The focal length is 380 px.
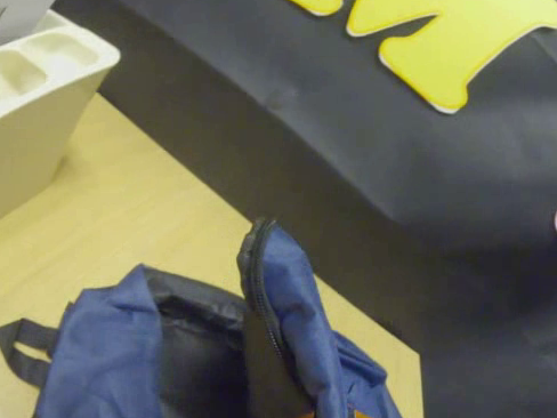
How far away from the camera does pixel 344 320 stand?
0.611 metres

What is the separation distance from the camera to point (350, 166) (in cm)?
56.3

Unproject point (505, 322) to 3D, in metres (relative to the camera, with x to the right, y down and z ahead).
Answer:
(0.390, 0.208, 0.535)

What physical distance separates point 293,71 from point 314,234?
30.7 centimetres

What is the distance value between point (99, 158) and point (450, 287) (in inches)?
24.38

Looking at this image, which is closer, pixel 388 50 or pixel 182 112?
pixel 388 50

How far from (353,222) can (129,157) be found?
39.7cm

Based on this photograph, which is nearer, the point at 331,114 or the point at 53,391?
the point at 53,391

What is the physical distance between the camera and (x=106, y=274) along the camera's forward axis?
1.287 ft

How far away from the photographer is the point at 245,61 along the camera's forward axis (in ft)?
1.887

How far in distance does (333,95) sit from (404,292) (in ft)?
1.274

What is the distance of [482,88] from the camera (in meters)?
0.466

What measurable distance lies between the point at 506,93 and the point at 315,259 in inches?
17.51

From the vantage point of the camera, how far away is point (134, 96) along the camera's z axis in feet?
2.215

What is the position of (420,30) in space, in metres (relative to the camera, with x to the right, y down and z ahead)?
(0.192, -0.314, 0.477)

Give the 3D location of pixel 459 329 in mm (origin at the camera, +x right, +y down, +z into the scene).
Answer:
(319, 232, 576)

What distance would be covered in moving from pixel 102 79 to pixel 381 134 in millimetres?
387

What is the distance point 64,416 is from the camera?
0.219 m

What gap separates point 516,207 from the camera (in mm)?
482

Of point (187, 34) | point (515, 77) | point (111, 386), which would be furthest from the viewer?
point (187, 34)

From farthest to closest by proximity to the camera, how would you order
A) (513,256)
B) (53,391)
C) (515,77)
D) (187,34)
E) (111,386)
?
(187,34) > (513,256) > (515,77) > (111,386) > (53,391)

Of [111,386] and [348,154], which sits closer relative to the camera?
[111,386]

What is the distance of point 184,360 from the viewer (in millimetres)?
333
